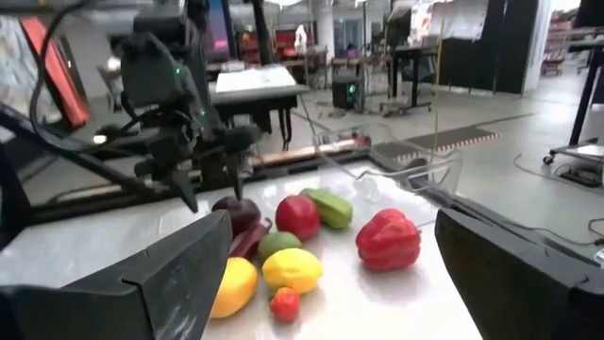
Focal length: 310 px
Input: left or right: which way does the small red fruit at <286, 298> go to reach the pepper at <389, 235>?
Output: right
Input: As the frame is displayed, does the small red fruit at <286, 298> sit down or up from the pepper?
Output: down
